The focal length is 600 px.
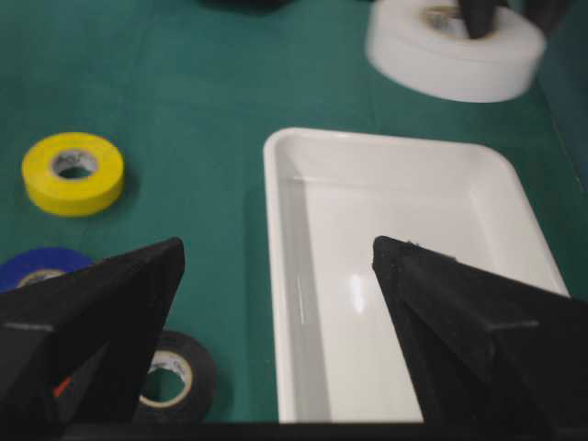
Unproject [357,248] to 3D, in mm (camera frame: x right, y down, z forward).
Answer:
(53, 16, 478)

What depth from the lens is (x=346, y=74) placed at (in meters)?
0.628

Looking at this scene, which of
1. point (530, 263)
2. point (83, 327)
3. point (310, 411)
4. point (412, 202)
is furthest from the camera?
point (412, 202)

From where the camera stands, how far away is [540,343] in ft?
0.271

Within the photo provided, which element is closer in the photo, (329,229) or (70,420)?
(70,420)

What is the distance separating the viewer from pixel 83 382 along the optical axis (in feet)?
0.394

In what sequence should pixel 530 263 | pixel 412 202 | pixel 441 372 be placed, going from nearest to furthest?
pixel 441 372 < pixel 530 263 < pixel 412 202

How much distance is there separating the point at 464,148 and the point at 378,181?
0.266 ft

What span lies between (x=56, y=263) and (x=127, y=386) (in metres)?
0.302

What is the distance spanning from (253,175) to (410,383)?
0.213 m

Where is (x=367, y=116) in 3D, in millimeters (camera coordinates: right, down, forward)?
(76, -112, 591)

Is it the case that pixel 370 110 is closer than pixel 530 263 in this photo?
No

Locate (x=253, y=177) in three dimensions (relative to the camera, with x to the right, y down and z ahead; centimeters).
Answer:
(-3.3, -4.3, 50.6)

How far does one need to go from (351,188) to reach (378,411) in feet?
0.653

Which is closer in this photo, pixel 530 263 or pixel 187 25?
pixel 530 263

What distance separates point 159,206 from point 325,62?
27.0 cm

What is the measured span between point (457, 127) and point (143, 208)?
0.331m

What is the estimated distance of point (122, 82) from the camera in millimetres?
551

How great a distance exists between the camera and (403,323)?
13.5cm

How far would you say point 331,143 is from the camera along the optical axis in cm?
49.3

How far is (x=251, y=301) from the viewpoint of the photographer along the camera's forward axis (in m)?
0.426

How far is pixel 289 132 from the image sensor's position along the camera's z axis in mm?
483

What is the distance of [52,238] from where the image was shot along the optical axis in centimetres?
42.8
